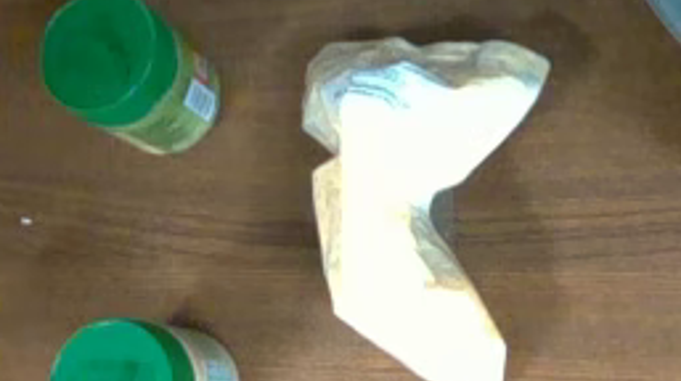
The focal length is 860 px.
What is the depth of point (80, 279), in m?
0.51
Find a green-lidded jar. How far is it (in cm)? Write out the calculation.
Pixel: (128, 75)
Edges: (57, 15), (202, 135)
Span in pixels = sqrt((202 - 57)^2 + (135 - 15)^2) = 188 px
True span: about 9.6 cm
Depth = focal length * true span / span in pixels = 860 * 9.6 / 188 = 43.9 cm
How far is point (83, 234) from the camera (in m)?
0.51
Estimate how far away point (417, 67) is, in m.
0.42
